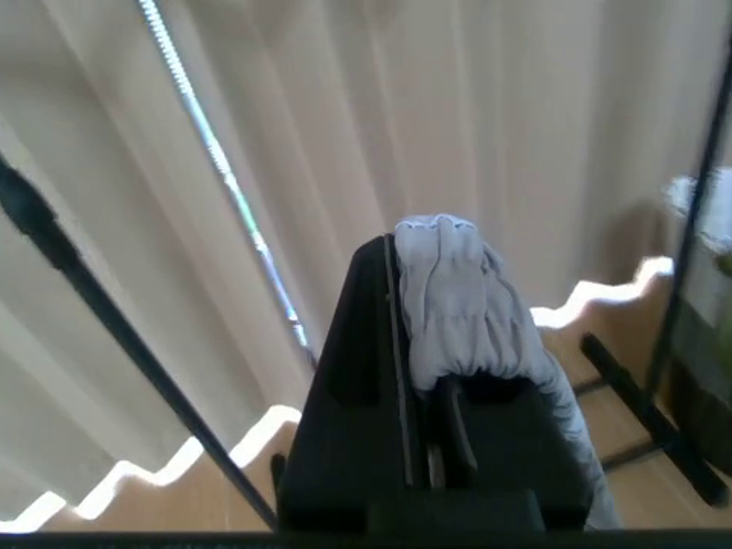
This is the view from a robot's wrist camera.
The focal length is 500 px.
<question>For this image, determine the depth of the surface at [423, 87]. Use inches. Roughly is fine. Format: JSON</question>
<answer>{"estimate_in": 29}</answer>
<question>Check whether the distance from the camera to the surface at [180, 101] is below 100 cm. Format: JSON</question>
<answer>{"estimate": true}</answer>
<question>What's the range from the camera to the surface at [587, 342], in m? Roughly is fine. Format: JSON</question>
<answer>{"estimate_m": 1.09}</answer>
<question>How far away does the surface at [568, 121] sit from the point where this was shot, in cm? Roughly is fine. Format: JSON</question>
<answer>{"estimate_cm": 82}</answer>
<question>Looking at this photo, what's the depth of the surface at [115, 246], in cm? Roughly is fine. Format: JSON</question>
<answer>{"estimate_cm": 75}</answer>
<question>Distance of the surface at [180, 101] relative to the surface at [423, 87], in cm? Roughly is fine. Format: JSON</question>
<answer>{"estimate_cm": 34}</answer>
